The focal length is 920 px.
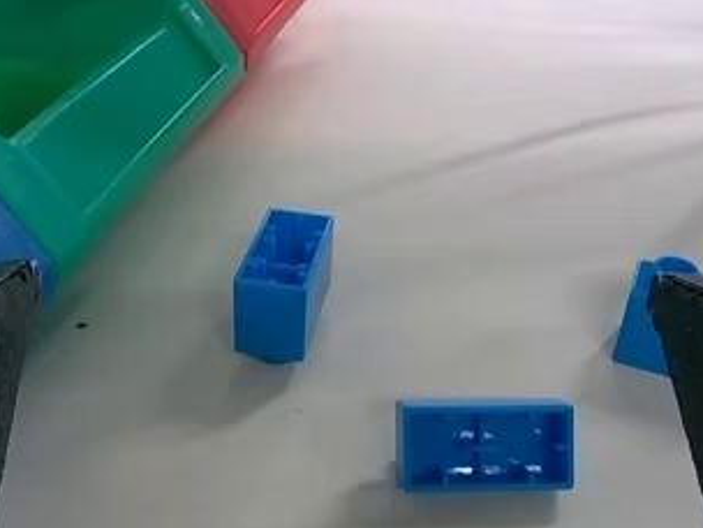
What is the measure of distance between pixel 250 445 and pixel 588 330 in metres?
0.09

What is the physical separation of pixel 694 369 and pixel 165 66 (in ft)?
0.63

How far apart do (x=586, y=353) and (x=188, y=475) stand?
0.326 ft

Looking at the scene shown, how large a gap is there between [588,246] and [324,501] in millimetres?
121

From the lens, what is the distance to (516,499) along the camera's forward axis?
183 millimetres

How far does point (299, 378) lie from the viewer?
21.1 centimetres

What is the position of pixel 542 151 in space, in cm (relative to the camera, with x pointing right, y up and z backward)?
(6.3, 3.8, -31.0)

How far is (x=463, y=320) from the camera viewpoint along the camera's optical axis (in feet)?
0.76

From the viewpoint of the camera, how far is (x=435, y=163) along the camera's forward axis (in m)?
0.30

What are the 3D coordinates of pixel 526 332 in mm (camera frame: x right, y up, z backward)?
(43, -17, -229)

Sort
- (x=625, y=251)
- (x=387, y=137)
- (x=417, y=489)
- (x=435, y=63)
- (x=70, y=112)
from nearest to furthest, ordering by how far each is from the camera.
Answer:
(x=417, y=489)
(x=70, y=112)
(x=625, y=251)
(x=387, y=137)
(x=435, y=63)

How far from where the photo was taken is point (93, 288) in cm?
23.5

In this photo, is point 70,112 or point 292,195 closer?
point 70,112

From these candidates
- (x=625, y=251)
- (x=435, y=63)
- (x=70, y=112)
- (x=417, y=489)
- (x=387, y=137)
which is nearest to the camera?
(x=417, y=489)

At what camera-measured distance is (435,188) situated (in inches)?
11.26

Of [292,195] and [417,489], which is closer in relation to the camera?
[417,489]

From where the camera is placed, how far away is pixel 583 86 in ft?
1.17

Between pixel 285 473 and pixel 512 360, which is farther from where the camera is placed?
pixel 512 360

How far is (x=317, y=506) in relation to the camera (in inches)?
7.06

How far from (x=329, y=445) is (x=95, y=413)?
51 mm

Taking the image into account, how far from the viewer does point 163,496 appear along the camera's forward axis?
17.9cm

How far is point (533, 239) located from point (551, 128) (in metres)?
0.07

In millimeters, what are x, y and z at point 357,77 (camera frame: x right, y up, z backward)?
(2, 73, -356)
